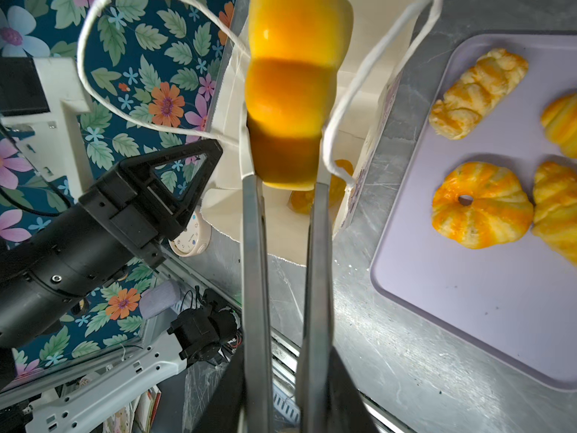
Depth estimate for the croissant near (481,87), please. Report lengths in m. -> 0.320m
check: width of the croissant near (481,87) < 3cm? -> no
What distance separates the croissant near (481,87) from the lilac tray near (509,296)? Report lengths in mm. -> 260mm
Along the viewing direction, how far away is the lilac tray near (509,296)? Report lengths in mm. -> 333mm
